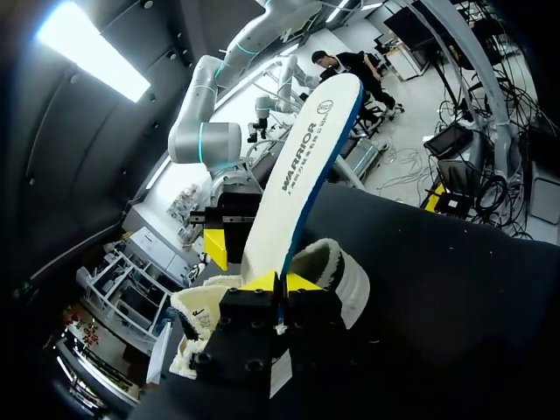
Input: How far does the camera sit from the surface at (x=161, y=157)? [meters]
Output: It's roughly 3.975 m from the lens.
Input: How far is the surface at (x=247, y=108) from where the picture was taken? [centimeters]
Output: Close to 412.0 cm.
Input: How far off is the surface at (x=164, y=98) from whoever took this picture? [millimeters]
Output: Close to 2894 mm.
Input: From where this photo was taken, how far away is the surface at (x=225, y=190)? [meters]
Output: Somewhere near 0.274 m.
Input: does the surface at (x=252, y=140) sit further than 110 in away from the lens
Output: No.
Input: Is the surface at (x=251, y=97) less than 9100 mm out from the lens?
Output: Yes.
